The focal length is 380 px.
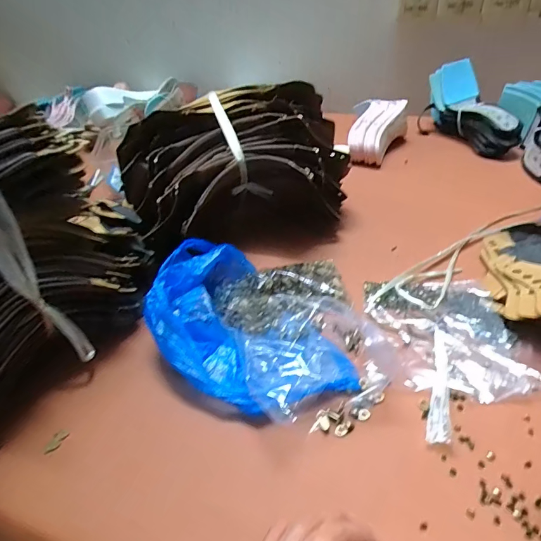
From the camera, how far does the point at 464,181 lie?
696mm

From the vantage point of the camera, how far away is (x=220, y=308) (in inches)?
18.32

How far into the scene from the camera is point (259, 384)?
1.172ft

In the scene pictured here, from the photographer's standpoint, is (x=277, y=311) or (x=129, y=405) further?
(x=277, y=311)

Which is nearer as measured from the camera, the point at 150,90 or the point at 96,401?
the point at 96,401

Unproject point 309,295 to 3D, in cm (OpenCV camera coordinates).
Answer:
(4.7, 3.0, 46.2)

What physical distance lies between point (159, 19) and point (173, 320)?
101.2 centimetres

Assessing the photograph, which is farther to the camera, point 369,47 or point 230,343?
point 369,47

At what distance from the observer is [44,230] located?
1.257 feet

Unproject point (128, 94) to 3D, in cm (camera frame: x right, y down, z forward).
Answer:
(-38.3, -47.8, 103.0)

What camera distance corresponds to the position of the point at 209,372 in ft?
1.229

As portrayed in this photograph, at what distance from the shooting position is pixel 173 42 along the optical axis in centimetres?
109.5

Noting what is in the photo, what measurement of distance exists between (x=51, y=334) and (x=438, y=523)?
393 millimetres

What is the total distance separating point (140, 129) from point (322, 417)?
42.0 cm

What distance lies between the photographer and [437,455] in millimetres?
318

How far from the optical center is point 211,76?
3.959ft

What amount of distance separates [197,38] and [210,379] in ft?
3.612

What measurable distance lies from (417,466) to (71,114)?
1295 millimetres

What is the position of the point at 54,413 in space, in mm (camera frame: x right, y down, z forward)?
(-218, 145, 385)

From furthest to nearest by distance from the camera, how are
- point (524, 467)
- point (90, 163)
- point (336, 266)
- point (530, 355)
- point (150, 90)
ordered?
point (150, 90) → point (90, 163) → point (336, 266) → point (530, 355) → point (524, 467)

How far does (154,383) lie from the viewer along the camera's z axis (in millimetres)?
425

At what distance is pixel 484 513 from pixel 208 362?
10.18 inches

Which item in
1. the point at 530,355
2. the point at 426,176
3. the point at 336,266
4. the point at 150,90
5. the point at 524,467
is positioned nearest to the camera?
the point at 524,467
